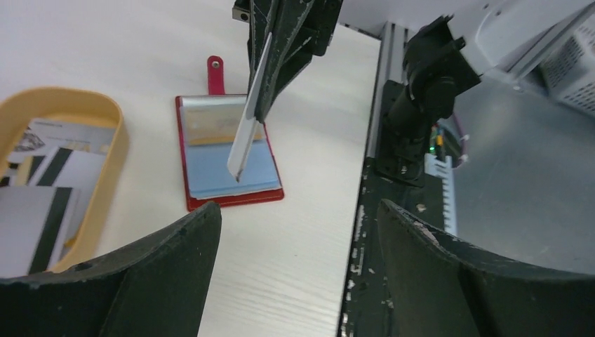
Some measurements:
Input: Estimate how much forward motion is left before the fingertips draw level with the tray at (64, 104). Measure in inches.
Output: Around 7 in to go.
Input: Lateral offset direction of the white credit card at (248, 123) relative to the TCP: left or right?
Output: Left, I think.
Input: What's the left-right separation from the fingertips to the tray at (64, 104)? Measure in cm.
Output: About 24 cm to the left, I think.
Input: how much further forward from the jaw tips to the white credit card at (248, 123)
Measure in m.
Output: Around 0.07 m to go.
